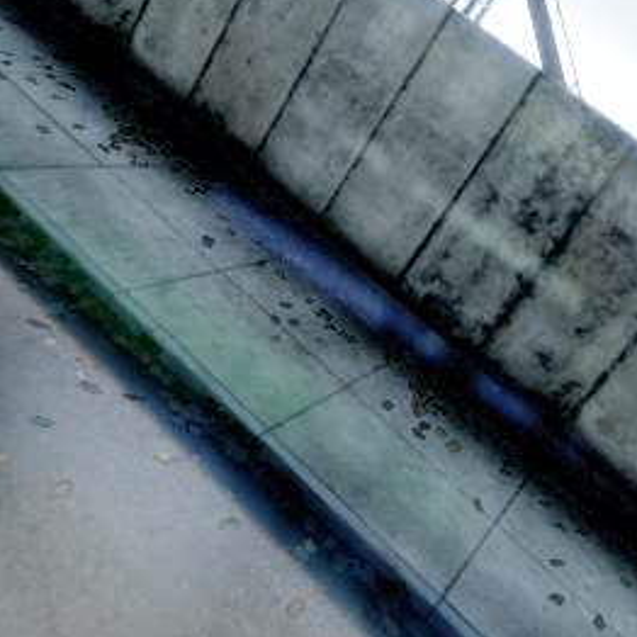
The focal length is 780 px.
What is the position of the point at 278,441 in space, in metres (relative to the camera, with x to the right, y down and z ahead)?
(-0.28, 0.99, 6.66)

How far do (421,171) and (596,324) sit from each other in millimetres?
2559

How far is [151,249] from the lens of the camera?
26.3 feet

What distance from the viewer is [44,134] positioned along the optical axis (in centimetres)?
877

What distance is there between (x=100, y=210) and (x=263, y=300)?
1.85 metres

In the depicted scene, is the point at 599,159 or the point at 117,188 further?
the point at 117,188

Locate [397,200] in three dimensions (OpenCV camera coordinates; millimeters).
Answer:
(944, -1379, 8802)

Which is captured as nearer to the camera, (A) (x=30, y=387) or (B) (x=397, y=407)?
(A) (x=30, y=387)

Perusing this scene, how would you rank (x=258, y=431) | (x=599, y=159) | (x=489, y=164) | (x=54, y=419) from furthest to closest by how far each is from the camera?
(x=489, y=164), (x=599, y=159), (x=258, y=431), (x=54, y=419)

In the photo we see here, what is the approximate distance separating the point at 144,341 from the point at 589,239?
446 centimetres

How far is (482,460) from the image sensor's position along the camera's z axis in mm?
8018

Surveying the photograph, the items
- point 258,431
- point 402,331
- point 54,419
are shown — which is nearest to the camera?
point 54,419

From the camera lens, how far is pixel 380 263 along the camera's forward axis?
357 inches

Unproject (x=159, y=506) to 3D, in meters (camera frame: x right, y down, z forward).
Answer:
(-1.07, 1.29, 5.80)

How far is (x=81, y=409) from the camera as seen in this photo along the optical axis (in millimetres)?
6166

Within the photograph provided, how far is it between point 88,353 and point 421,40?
4740 millimetres

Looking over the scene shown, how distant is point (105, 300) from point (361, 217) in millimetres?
3186

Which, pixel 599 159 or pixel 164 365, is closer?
pixel 164 365

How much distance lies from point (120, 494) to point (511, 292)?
15.0 ft

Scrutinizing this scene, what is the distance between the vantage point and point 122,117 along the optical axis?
1015cm

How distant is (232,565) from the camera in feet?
18.7

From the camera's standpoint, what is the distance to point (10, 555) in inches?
196

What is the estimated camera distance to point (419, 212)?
28.5 feet
